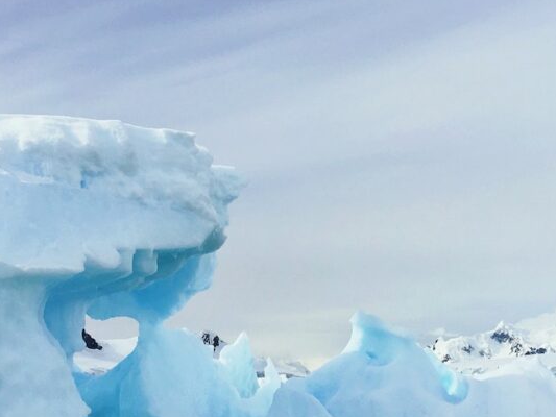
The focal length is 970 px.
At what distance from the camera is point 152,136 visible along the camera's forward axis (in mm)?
23330

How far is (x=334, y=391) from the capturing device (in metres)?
30.3

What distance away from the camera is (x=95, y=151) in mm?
21716

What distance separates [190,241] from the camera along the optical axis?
23.3m

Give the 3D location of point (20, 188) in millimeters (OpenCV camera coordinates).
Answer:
(-5305, -408, 20377)

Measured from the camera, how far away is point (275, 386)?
109 ft

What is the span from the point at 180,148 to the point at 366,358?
11.3 m

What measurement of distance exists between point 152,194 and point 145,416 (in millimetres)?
7115

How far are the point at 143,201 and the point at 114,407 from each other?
771 cm

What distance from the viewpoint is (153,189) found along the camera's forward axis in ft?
74.4

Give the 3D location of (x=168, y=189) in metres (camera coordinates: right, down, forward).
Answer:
(-2.54, -0.44, 22.82)

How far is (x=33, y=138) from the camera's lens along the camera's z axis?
2135 centimetres

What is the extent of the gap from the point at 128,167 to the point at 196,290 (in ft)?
24.1

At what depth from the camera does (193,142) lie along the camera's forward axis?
24015 mm

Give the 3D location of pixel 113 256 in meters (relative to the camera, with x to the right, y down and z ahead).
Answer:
(-3.50, 1.04, 20.87)

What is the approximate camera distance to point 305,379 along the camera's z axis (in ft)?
99.3
